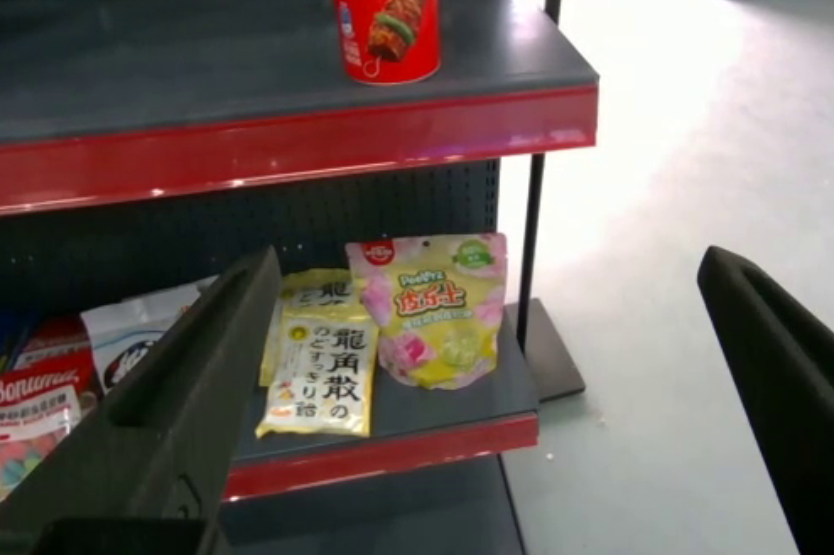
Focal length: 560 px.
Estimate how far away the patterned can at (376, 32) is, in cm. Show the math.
Actual size ≈ 6.3 cm
Edge pixels: (340, 32), (438, 32)
Size in the image = 438 - 340 = 98 px
Distance = focal length * actual size / size in the image = 560 * 6.3 / 98 = 36.0 cm
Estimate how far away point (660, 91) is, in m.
2.441
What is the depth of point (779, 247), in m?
1.761
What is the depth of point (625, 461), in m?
1.245
